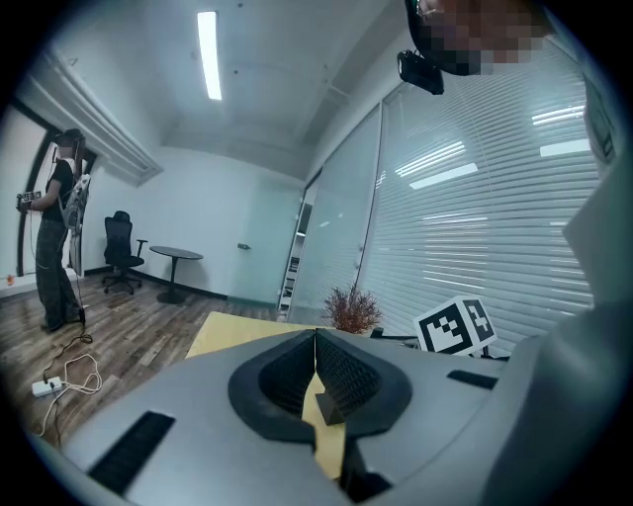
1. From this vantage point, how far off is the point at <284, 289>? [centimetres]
263.8 cm.
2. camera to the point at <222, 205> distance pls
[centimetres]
225.1 cm.
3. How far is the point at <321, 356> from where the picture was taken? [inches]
3.4 in.
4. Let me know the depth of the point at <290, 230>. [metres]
2.651 m.
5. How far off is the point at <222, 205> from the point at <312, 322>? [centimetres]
239.8 cm.
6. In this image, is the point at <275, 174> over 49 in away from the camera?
Yep.
